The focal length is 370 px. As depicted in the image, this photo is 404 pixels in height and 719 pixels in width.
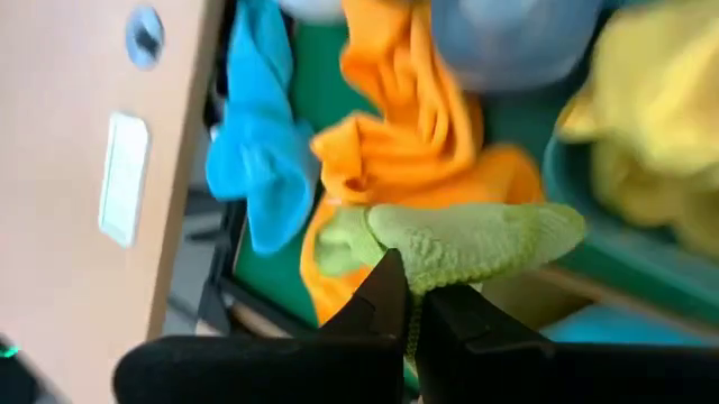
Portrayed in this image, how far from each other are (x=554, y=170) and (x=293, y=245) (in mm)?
296

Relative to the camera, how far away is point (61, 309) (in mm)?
642

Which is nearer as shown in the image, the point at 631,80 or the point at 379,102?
the point at 631,80

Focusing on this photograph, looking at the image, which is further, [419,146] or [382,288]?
[419,146]

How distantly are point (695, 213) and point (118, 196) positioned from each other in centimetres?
65.6

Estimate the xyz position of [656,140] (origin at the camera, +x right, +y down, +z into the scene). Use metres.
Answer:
(0.151, -0.033, 0.185)

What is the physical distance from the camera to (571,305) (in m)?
0.292

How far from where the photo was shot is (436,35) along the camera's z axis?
0.219 m

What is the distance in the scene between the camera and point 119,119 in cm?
51.7

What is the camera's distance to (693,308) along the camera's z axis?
0.856 feet

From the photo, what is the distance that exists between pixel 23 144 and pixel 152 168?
0.351 metres

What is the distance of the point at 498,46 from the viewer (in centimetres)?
19.1

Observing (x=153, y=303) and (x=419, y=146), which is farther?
(x=153, y=303)

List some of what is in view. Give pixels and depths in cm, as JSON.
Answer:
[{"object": "orange towel", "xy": [418, 134], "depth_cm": 30.5}, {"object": "green towel", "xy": [472, 238], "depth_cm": 9.2}, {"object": "loose blue towel", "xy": [261, 146], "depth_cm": 37.1}]

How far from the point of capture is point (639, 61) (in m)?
0.181

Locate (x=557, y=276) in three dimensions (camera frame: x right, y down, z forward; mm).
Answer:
(159, 58, 294)

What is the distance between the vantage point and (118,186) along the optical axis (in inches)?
20.93
